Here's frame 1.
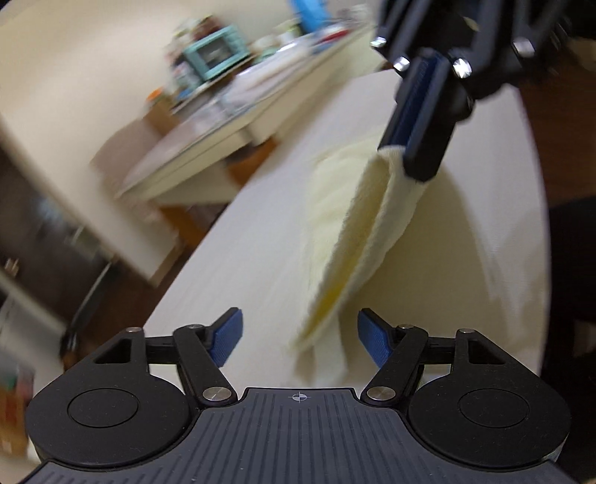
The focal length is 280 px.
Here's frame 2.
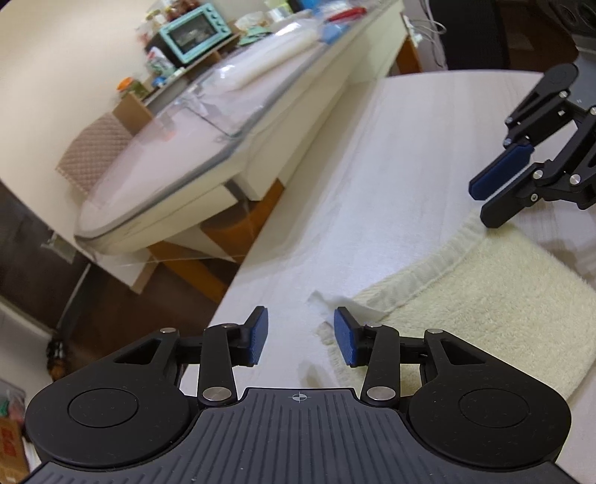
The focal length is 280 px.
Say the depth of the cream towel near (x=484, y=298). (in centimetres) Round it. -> About 14 cm.
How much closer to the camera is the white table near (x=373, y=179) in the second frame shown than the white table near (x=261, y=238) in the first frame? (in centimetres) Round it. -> 4 cm.
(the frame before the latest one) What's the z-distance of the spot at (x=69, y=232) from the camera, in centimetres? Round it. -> About 221 cm.
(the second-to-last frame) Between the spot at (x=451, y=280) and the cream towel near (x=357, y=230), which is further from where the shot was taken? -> The spot at (x=451, y=280).
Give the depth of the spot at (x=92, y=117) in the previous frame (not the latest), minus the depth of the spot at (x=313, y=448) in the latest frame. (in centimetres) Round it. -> 120 cm.
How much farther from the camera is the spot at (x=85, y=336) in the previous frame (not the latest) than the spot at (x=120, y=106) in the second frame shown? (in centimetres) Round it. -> 84 cm.
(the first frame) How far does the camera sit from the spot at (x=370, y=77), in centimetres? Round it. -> About 49 cm.
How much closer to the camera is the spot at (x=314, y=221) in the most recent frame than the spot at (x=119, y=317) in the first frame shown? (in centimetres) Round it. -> 153 cm.
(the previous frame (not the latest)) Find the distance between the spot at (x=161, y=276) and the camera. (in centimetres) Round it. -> About 176 cm.
